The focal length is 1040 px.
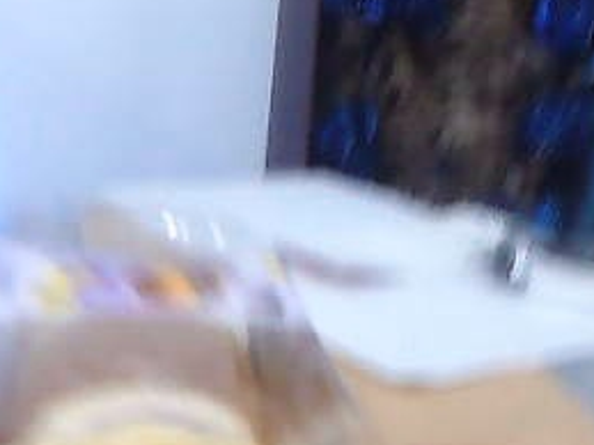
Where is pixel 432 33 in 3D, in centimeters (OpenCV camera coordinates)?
(8.2, -11.5, 62.5)

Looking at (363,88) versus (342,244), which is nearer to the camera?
(342,244)

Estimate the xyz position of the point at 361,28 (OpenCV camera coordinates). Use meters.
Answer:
(0.038, -0.115, 0.614)

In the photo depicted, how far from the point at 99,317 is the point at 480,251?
0.909 ft

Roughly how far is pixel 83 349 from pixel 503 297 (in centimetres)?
24.4

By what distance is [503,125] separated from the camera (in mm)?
626

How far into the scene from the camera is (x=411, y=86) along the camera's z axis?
0.623 m

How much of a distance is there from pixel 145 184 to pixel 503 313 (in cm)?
40.6

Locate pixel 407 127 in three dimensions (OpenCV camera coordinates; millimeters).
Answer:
(66, -57, 623)

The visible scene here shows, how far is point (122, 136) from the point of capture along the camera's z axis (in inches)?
28.78

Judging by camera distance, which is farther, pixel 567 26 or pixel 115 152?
pixel 115 152

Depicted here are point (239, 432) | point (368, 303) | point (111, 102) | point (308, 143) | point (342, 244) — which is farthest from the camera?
point (111, 102)

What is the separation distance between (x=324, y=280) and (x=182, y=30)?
36.4cm

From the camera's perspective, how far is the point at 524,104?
627mm

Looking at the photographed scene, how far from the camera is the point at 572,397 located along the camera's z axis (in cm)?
32.5

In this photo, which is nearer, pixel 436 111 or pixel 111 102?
pixel 436 111

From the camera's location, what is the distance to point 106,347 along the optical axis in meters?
0.189

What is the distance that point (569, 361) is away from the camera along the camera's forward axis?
1.159 ft

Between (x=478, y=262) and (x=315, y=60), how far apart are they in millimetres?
212

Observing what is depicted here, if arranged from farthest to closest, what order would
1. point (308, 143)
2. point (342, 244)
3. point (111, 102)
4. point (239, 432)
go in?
1. point (111, 102)
2. point (308, 143)
3. point (342, 244)
4. point (239, 432)

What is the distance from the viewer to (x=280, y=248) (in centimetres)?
42.7

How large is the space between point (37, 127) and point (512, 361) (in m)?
0.466

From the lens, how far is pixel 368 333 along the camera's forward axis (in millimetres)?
352
